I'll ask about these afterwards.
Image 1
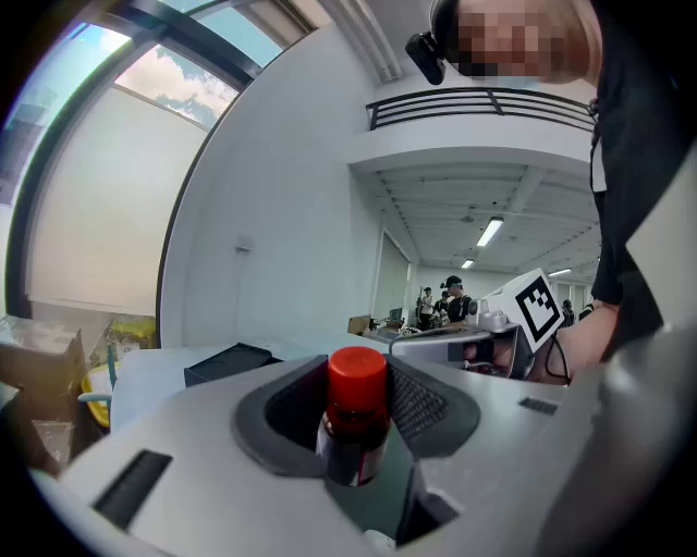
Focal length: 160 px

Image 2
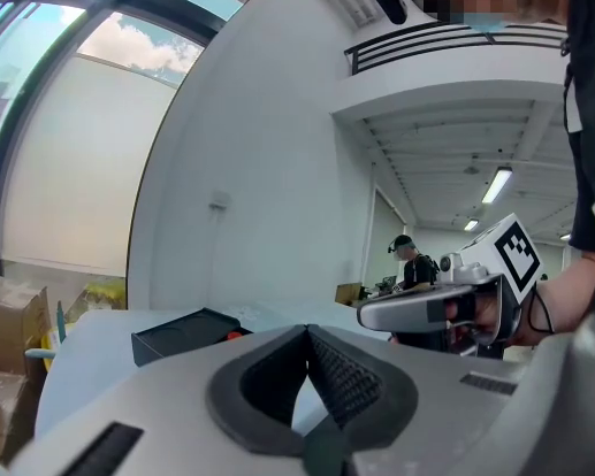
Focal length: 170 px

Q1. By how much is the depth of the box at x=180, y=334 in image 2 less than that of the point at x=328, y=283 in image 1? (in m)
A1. 1.1 m.

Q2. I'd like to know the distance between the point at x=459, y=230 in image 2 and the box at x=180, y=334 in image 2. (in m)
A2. 5.4 m.

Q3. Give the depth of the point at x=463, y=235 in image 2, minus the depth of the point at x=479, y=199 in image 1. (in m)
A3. 1.6 m.

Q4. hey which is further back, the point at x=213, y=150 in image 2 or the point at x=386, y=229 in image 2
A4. The point at x=386, y=229 in image 2.

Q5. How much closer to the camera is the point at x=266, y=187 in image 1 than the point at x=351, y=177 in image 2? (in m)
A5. 0.9 m.

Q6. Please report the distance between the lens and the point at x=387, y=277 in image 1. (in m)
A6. 3.3 m.

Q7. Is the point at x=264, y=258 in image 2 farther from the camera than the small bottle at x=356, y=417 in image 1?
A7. Yep.

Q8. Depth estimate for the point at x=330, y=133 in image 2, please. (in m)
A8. 1.4 m.

